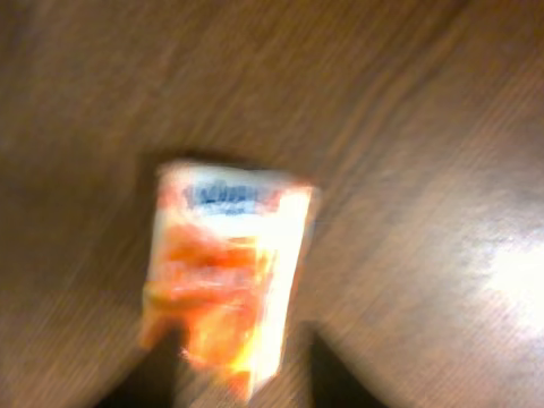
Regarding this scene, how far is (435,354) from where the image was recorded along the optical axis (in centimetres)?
16.3

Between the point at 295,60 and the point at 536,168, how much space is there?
0.106 m

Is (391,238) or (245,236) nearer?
(245,236)

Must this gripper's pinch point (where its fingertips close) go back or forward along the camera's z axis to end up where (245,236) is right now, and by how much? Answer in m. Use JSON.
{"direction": "forward", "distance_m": 0.038}

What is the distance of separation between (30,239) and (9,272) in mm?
19

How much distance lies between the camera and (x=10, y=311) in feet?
0.520

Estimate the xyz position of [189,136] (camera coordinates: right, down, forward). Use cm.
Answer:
(-3.5, -2.8, 15.2)

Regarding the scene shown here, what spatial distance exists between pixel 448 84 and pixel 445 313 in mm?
94

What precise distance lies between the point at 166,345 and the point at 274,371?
0.330ft

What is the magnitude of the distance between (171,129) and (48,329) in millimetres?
108

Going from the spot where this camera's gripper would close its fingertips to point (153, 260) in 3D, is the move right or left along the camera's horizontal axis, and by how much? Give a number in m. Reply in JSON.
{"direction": "left", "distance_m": 0.043}

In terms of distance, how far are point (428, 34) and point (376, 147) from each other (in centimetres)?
4.8

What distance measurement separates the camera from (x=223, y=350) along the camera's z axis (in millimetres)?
131

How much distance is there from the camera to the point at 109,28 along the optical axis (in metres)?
0.147

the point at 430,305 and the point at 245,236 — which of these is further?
the point at 430,305

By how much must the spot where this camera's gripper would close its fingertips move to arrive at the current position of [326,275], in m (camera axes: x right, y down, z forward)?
(0.031, -0.004, 0.065)

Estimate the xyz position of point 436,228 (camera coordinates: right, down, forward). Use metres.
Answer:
(0.068, 0.010, 0.158)

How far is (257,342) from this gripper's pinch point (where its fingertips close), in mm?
42

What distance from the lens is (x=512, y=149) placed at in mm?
155

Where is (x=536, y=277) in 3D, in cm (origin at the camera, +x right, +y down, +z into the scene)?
(10.9, 3.0, 16.1)

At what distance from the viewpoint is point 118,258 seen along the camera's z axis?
15.7cm

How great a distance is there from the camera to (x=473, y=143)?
0.506ft

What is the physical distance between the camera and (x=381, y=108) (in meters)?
0.152

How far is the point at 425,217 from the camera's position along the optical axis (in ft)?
0.515
